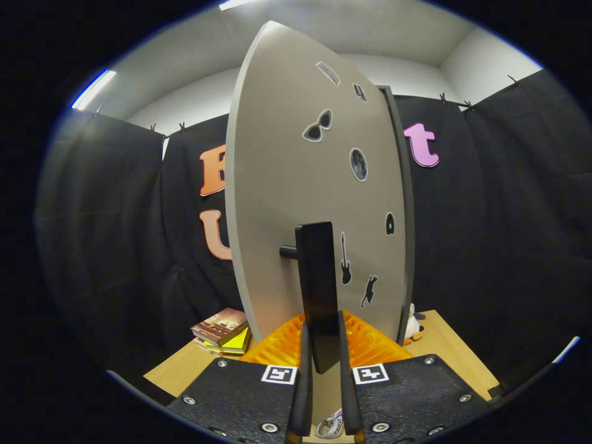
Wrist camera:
In the comparison between the light wood table at (452, 345) and point (219, 147), the closer to the camera is the light wood table at (452, 345).
In the comparison between point (226, 96) and point (497, 224), the closer to the camera is point (497, 224).
Seen from the camera, point (198, 167) lies at a depth of 104.6 cm.
In the real scene, the light wood table at (452, 345) and point (198, 167) are separated by 152.2 cm, point to point.
The depth of point (220, 118) is 101.6 cm.
The camera is separated from point (171, 182) by 105.2 cm.
The distance from the camera to point (222, 222) comes out to 101.0 cm.
